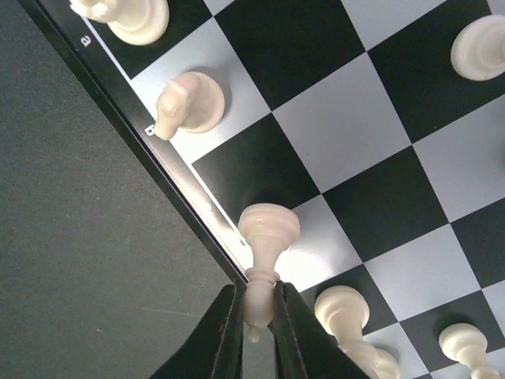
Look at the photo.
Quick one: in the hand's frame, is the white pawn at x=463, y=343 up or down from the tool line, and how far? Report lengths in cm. 2.9 down
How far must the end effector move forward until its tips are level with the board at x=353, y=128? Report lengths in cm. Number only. 2.3
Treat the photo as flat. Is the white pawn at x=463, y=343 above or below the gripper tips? below
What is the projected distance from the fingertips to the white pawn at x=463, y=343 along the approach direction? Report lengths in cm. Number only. 0.7
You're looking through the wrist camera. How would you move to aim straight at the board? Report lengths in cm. 2.9 right, 4.7 up
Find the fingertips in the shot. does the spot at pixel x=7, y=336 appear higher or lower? lower
